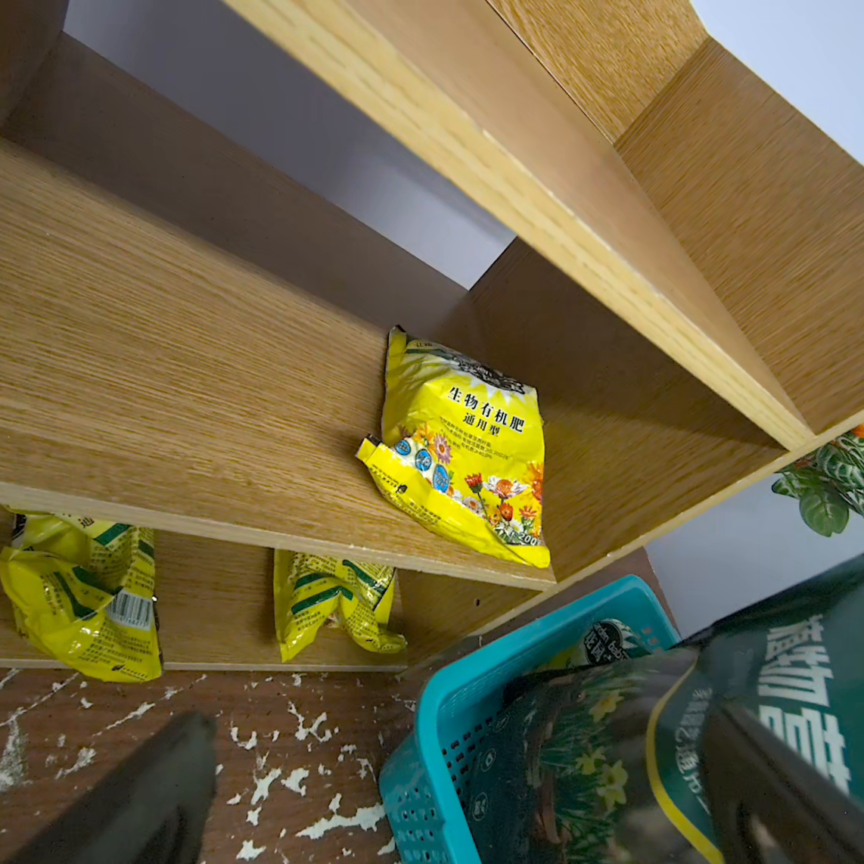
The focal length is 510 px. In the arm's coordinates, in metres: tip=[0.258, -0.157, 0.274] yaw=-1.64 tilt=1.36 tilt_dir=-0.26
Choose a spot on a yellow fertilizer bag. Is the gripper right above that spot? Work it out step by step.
Yellow fertilizer bag: pixel (455, 461)
Spot straight below the gripper: (233, 835)
Gap right in the picture ≈ 0.054 m
Gap up in the picture ≈ 0.146 m
Picture right, in the arm's axes = (cos(yaw), sin(yaw)) = (cos(-1.64), sin(-1.64)) = (-0.069, -0.998)
Picture up, in the arm's axes = (-sin(yaw), cos(yaw)) = (0.998, -0.069)
Move = gap right × picture right + gap up × picture up = 0.054 × (-0.069, -0.998) + 0.146 × (0.998, -0.069) = (0.142, -0.064) m
New position = tip + move = (0.258, -0.157) + (0.142, -0.064) = (0.400, -0.221) m
Length of the move = √(0.142² + (-0.064)²) = 0.156 m
Lined up (within 0.02 m)? 0.156 ≥ 0.02, so no
